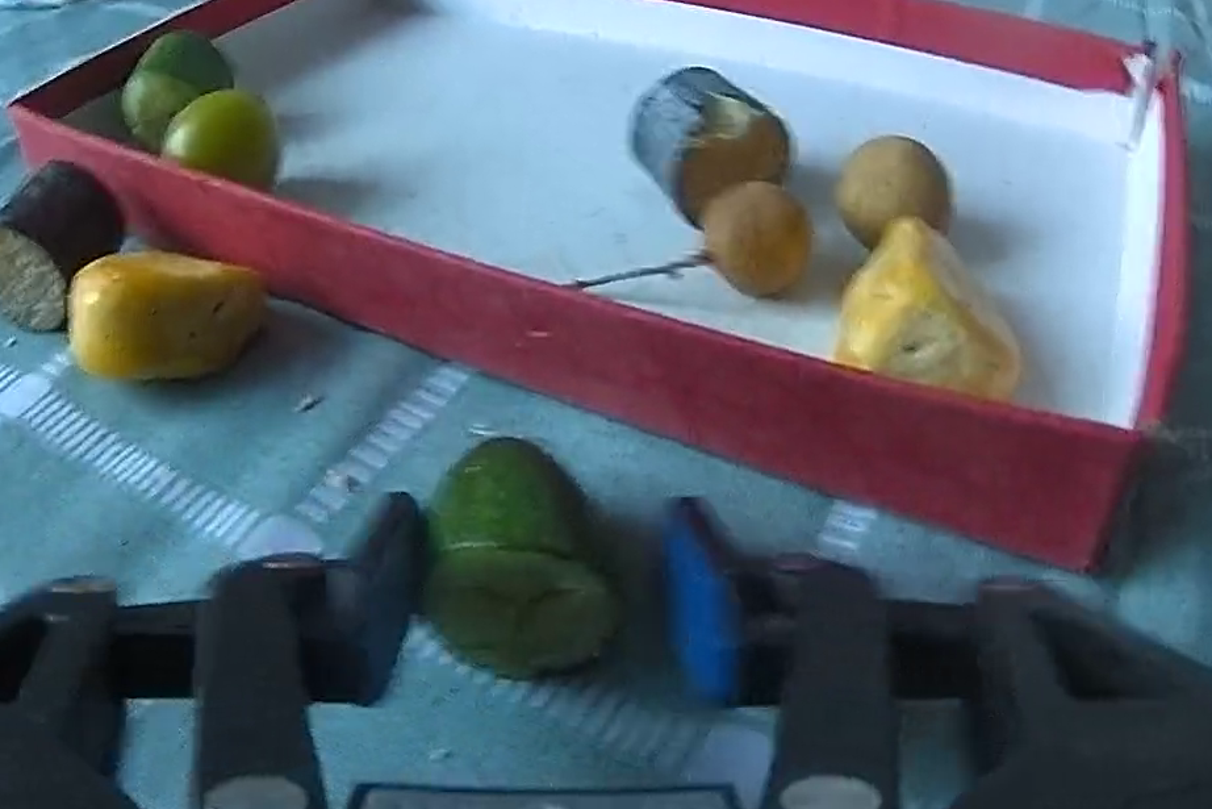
Q: In which direction, left or right, would the yellow chunk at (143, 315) need to slide to be horizontally centred in this wrist-camera image?
A: right
Q: Is the yellow chunk broader than 0.01 meters?
A: yes
